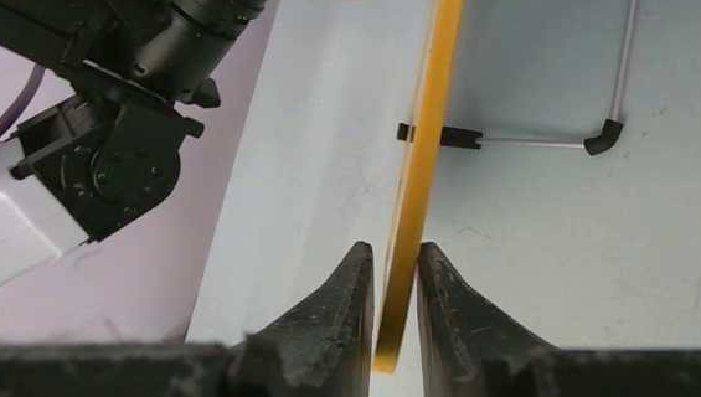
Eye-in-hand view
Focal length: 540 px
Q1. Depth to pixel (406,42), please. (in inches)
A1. 18.1 in

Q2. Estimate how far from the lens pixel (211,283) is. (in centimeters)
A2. 67.2 cm

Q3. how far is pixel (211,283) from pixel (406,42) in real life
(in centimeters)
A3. 38.7 cm

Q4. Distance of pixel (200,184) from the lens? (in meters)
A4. 0.745 m

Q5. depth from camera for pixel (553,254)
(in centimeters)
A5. 32.8 cm

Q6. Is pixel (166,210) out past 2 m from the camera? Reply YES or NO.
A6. NO

